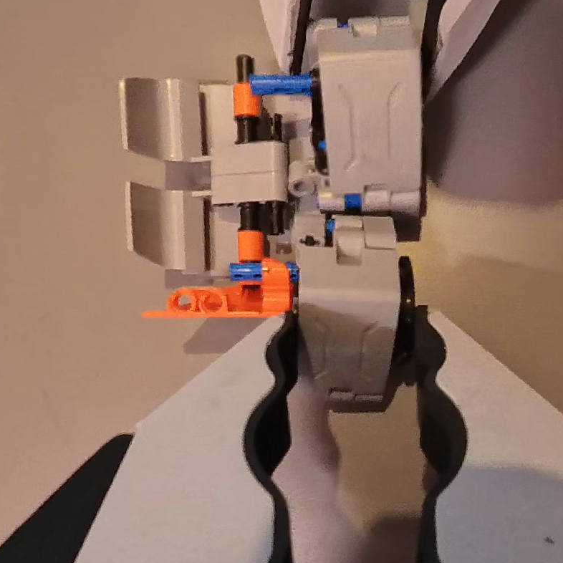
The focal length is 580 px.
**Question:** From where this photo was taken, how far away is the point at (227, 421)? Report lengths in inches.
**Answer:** 3.8 inches

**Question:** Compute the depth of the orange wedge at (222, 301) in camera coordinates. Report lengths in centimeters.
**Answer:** 15.8 centimeters

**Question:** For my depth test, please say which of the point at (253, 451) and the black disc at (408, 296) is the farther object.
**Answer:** The black disc at (408, 296)

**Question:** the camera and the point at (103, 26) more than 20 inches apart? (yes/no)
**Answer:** No

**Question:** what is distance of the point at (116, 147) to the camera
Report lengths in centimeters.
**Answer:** 20.0 centimeters

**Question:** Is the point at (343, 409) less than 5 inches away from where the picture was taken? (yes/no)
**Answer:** No

